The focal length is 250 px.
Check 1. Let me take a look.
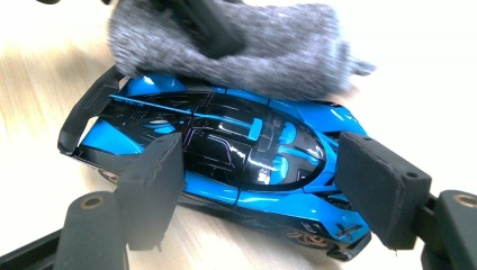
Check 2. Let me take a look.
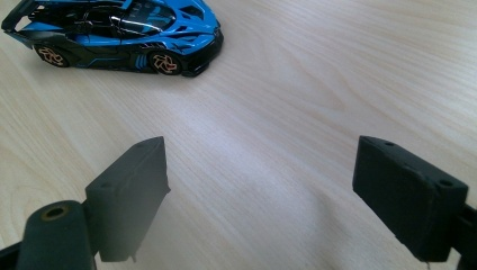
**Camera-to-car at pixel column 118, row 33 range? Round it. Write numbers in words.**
Seventeen centimetres

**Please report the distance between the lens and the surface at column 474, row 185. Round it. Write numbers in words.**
Twelve centimetres

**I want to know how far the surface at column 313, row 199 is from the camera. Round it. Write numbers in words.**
Thirteen centimetres

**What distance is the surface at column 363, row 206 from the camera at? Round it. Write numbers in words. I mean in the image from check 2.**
Twelve centimetres

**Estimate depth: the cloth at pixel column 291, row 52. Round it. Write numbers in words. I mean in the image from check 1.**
Twelve centimetres

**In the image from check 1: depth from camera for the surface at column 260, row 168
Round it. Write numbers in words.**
Ten centimetres

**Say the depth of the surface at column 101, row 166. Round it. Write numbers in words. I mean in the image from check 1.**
Eleven centimetres

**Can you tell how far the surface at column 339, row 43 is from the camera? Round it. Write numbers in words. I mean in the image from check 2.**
Eighteen centimetres

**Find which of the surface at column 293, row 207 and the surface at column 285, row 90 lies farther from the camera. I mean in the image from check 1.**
The surface at column 285, row 90

